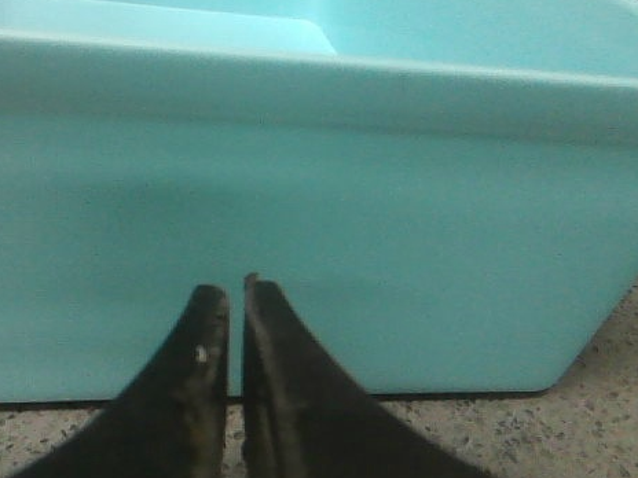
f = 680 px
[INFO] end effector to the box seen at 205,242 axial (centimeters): 4
